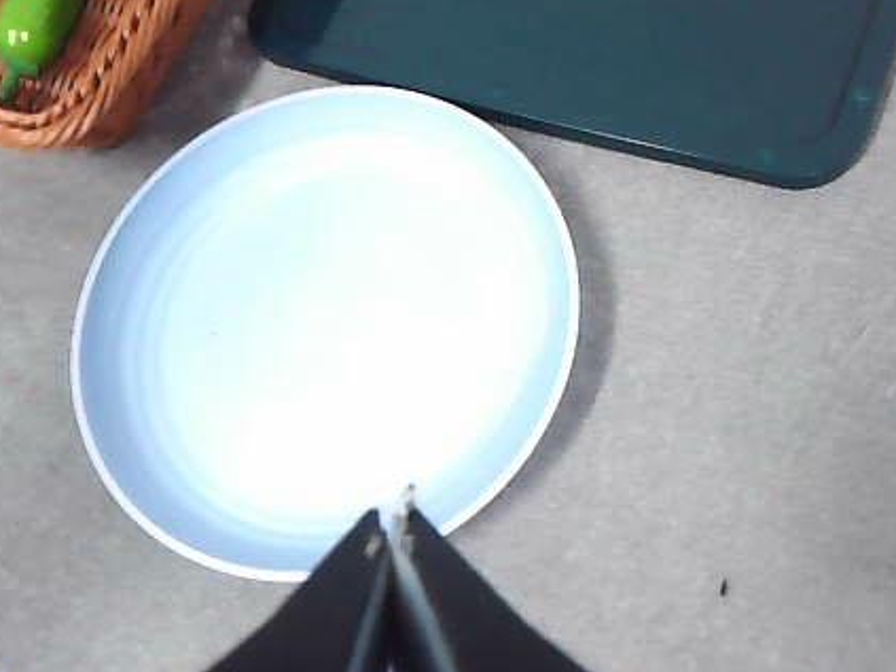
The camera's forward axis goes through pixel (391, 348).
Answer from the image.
(1) Where does the pepper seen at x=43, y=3 lie, in centimeters, relative to the point between the gripper's closed fingertips? Use camera axes x right, y down, z forward.
Solution: (-15.7, -18.4, 30.6)
